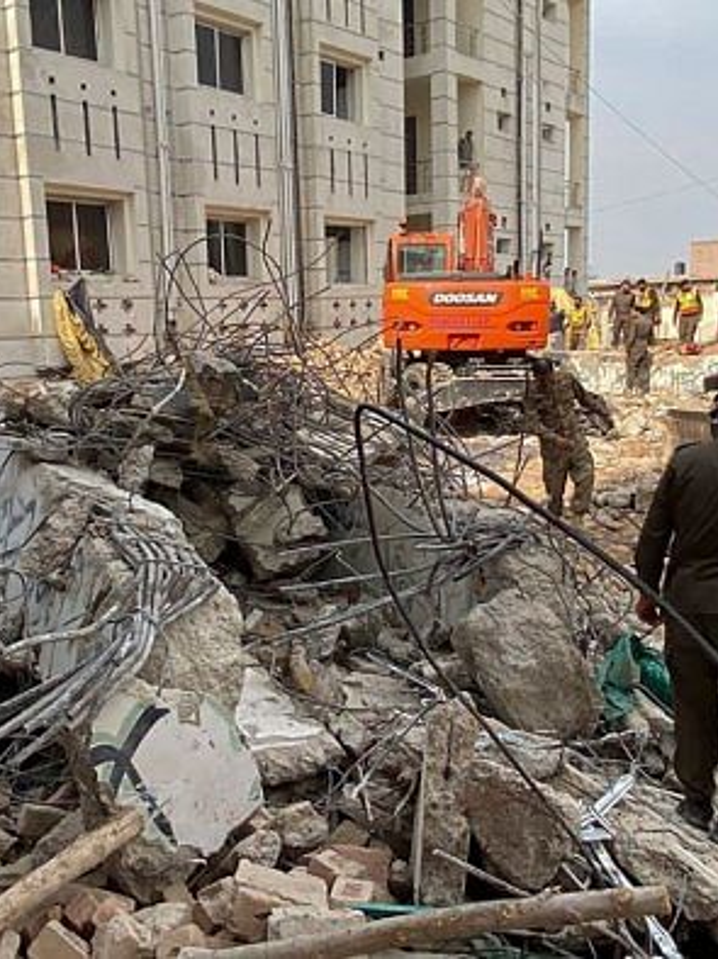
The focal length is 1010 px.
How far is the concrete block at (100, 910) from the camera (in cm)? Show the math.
Opposite edges: (62, 908), (134, 908)
True size: about 18.7 cm
Apparent size = 134 - 62 = 72 px
Distance = focal length * true size / apparent size = 1010 * 18.7 / 72 = 262.3 cm
